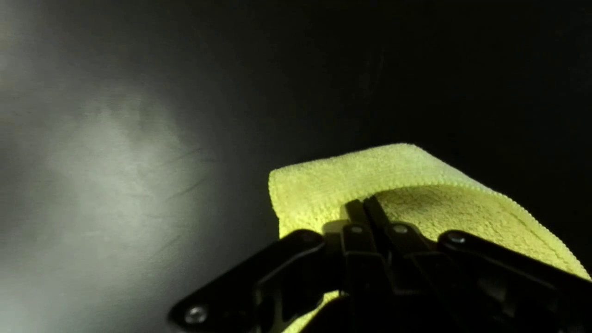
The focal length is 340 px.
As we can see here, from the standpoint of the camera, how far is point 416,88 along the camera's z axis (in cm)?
17.7

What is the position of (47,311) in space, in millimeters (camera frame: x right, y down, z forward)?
(-177, 101, 240)

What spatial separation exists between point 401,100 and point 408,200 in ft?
0.17

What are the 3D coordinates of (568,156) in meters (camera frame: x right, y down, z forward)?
(0.136, -0.006, 0.171)

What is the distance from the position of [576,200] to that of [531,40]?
3.33 inches

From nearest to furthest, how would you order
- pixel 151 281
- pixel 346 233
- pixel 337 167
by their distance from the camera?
pixel 346 233
pixel 337 167
pixel 151 281

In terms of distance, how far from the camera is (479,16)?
0.544ft

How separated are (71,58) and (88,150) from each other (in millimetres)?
55

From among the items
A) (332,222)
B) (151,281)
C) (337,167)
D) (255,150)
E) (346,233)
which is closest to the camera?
(346,233)

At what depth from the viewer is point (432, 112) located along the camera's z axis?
177 millimetres

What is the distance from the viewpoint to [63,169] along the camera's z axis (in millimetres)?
218

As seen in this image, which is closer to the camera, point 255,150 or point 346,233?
point 346,233

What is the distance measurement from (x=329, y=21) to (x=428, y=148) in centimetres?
8.6

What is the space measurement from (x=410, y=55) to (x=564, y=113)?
80mm

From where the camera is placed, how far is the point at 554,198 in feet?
0.58

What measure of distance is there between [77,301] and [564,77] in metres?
0.32

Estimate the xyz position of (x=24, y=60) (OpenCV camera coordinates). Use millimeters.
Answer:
(-168, -66, 209)

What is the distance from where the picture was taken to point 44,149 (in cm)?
21.7

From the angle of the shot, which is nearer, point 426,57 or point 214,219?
point 426,57

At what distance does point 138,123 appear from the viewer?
20.4 centimetres

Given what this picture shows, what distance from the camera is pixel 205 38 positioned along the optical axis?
0.620ft

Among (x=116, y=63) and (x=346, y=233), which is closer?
(x=346, y=233)

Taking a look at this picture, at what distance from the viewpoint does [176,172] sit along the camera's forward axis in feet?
0.68
